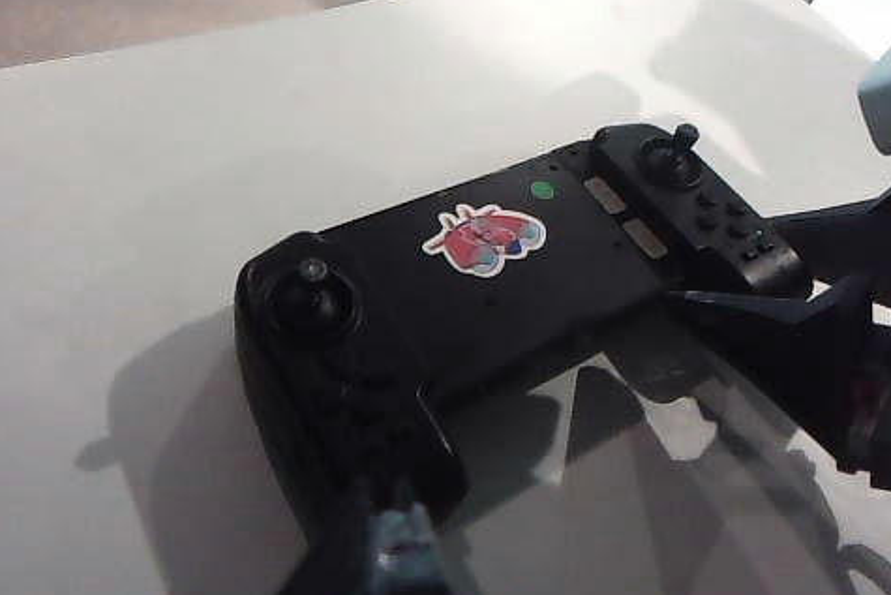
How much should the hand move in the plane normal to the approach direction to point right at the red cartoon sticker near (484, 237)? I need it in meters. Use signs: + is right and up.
[0.016, -0.104]
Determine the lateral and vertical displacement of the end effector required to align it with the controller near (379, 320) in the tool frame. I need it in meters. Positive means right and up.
[-0.019, -0.101]
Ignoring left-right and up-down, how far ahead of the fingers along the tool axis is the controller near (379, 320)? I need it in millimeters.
160
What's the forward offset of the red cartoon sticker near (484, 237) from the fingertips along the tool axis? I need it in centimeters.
21.4
